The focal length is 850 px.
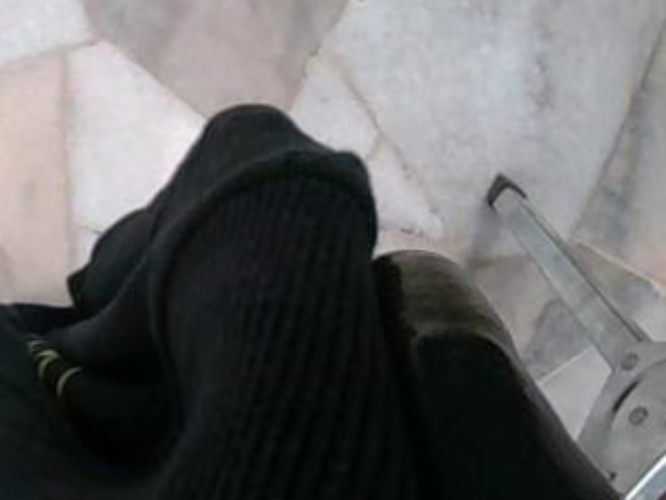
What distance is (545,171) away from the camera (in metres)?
0.781

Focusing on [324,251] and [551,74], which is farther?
[551,74]

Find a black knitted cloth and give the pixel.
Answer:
[238,353]

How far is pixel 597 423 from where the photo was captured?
0.434 m

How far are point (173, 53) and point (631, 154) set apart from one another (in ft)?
1.392

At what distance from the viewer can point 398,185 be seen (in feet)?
2.390

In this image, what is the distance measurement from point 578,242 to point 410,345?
75.4cm

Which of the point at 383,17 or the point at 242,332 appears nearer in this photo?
the point at 242,332

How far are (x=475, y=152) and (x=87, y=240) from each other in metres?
0.340

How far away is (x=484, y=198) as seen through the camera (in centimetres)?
75.8

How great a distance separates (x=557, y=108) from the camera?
0.790 metres

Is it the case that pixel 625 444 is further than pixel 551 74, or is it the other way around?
pixel 551 74

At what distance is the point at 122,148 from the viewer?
649mm

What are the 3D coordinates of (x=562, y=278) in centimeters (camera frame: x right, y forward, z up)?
(15.2, 60.0, -2.0)

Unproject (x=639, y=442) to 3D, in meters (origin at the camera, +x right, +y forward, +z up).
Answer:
(0.136, 0.397, -0.087)

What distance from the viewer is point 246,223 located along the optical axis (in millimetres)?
70

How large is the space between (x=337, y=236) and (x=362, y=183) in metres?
0.013

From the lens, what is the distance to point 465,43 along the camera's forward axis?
75.9 cm
